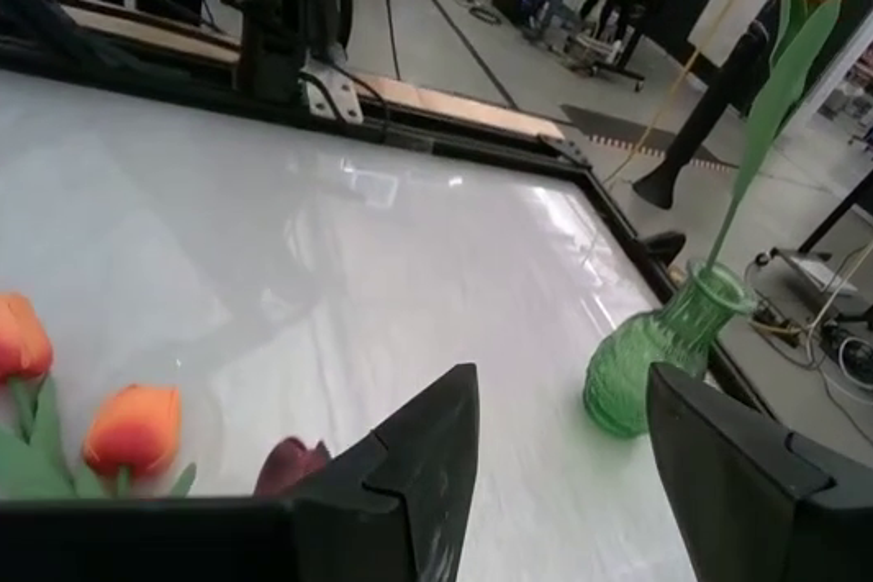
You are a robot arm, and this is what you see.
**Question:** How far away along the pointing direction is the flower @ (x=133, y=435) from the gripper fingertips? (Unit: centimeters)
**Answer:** 9.6 centimeters along the approach axis.

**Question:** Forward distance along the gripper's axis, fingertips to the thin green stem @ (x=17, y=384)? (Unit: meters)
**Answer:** 0.113 meters in the pointing direction.

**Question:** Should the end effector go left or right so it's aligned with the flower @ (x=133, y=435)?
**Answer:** I'm going with left.

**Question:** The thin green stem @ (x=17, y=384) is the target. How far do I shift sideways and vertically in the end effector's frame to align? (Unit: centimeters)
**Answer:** To line the gripper up with the thin green stem @ (x=17, y=384) in its own frame, it should move 23.8 centimeters to the left and 6.5 centimeters down.

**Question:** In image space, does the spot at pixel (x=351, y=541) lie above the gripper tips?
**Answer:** No.

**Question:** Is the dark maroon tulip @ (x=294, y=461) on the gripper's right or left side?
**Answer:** left

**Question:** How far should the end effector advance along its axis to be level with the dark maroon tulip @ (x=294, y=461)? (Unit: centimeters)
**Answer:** 10.2 centimeters in the pointing direction.

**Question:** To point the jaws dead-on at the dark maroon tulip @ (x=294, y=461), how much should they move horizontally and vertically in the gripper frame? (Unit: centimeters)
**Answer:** Move 11.1 centimeters to the left and 9.8 centimeters down.

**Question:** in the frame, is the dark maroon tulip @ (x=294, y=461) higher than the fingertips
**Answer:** No.

